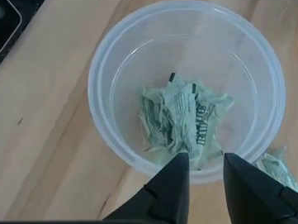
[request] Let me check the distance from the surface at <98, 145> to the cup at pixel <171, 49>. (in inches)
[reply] 3.8in.
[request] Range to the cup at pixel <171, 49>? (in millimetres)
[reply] 188mm.
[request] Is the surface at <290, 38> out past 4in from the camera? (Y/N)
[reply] Y.
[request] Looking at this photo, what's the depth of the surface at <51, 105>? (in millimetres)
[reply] 234mm.
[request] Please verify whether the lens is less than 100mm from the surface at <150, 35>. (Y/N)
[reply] N.
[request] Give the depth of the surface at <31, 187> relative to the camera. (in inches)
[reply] 8.4in.
